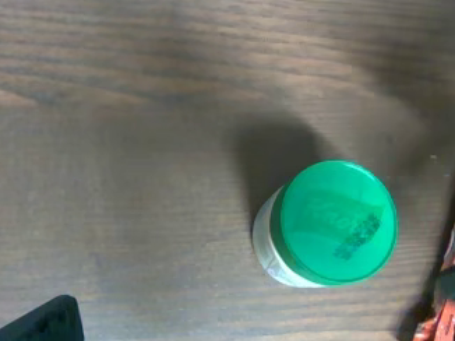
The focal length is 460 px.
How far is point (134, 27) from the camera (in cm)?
33.3
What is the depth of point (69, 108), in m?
0.306
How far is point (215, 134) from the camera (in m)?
0.323
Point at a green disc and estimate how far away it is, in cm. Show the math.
Location: (335, 227)
Edges: (271, 222), (397, 222)
Apparent span = 397 - 271 = 126 px
True span ≈ 6.8 cm
Depth = focal length × true span / apparent span = 460 × 6.8 / 126 = 24.8 cm
